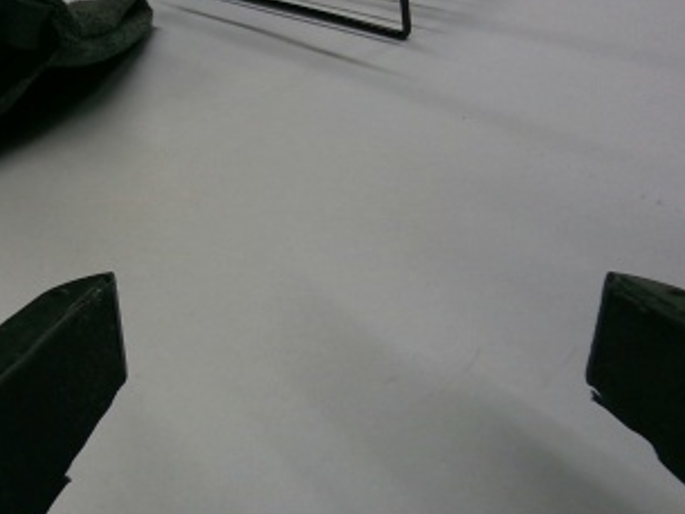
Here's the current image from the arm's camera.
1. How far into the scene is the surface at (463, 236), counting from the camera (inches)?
6.6 in.
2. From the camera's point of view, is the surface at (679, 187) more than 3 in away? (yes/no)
Yes.
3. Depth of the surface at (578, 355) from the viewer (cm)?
Looks like 13.7 cm.
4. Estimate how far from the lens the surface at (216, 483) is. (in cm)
It's about 13.1 cm away.
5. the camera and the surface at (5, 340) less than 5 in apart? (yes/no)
Yes.
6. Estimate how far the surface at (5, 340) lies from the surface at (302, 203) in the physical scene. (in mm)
roughly 135 mm
